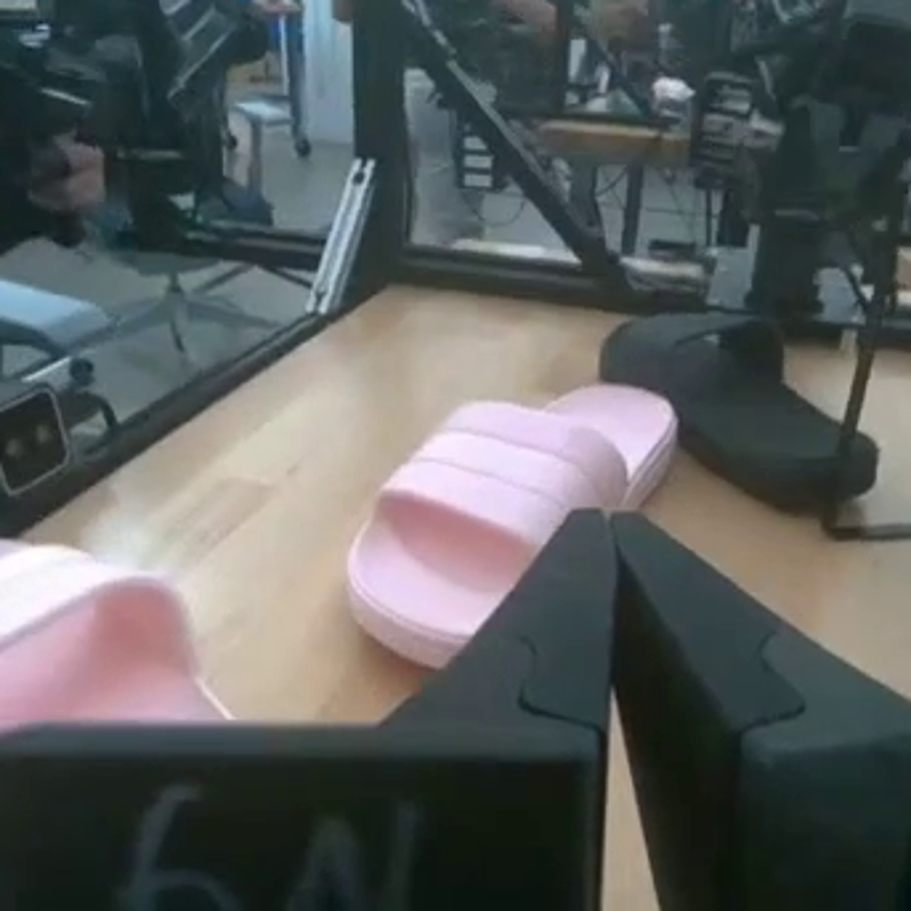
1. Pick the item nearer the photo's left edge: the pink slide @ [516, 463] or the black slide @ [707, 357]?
The pink slide
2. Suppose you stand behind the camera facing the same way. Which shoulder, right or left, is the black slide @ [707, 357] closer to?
Right
